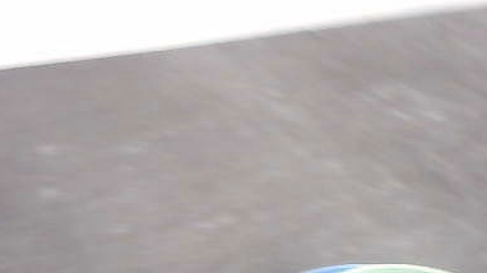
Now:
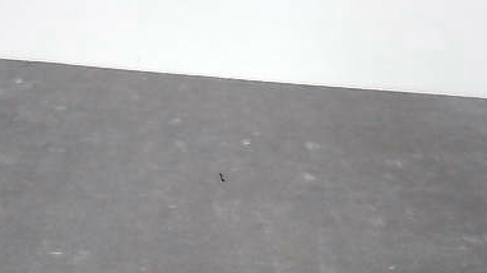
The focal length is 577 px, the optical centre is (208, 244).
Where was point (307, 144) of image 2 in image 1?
[43, 149]
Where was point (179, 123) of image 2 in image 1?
out of view
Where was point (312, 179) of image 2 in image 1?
[53, 194]
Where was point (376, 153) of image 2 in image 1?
[114, 142]
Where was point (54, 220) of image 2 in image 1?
out of view
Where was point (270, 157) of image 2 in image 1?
[6, 177]
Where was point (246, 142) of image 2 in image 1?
out of view
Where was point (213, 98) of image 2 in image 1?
out of view
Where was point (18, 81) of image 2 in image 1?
out of view
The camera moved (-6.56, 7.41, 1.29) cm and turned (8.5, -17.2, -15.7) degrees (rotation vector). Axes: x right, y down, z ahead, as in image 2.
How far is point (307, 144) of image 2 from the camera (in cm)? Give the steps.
In image 1: (43, 149)
Lens distortion: small
Without the rotation = (43, 149) rotated by (-8.5, 17.2, 15.7) degrees = (238, 221)
Disparity in y = 221 - 144 = 77 px
Pixels from centre = 221 - 244 = -23 px
Depth = (focal length × move down - pixels from centre × move ahead) / disparity = (577 × 7.41 - (-23) × 1.29) / 77 = (4275.57 - (-29.67)) / 77 = 4305.24 / 77 = 55.9 cm
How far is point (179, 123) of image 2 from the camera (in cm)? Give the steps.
In image 1: out of view, so can't triangulate
Estimated depth ≈ 57.9 cm
